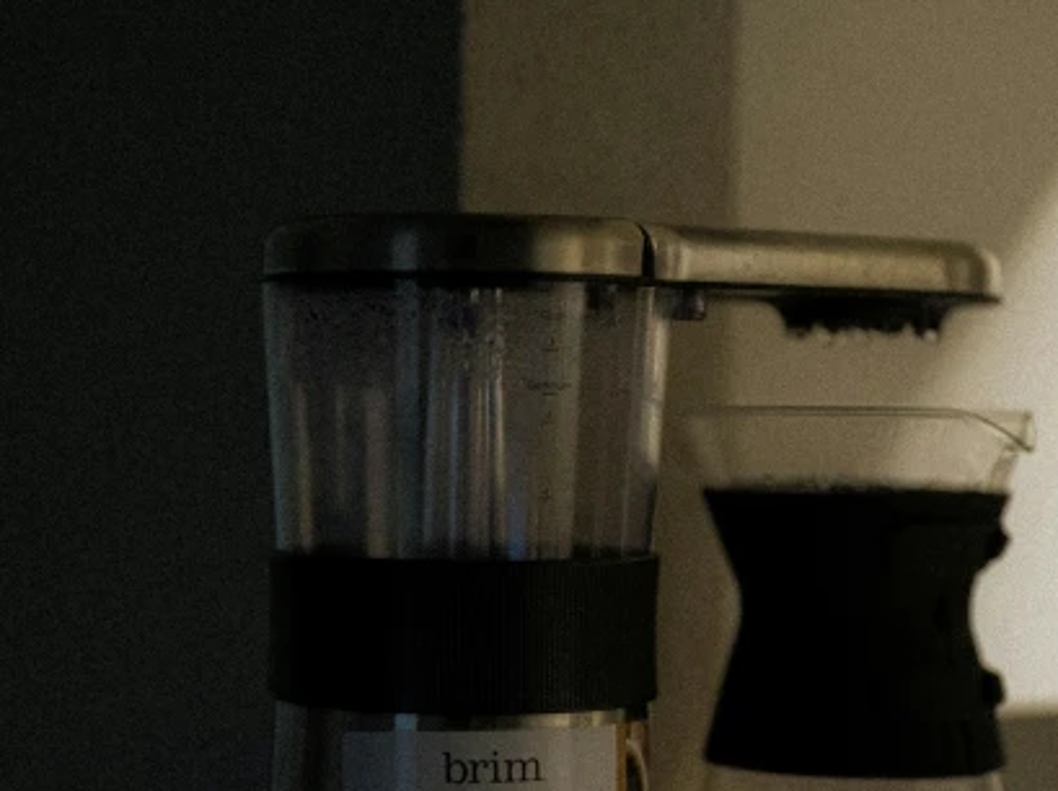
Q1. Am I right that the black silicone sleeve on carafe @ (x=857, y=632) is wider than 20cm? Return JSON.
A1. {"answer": false}

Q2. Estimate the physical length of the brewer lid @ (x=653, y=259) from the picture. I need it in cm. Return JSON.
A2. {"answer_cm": 26}

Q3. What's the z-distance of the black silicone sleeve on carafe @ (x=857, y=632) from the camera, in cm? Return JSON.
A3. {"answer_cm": 128}

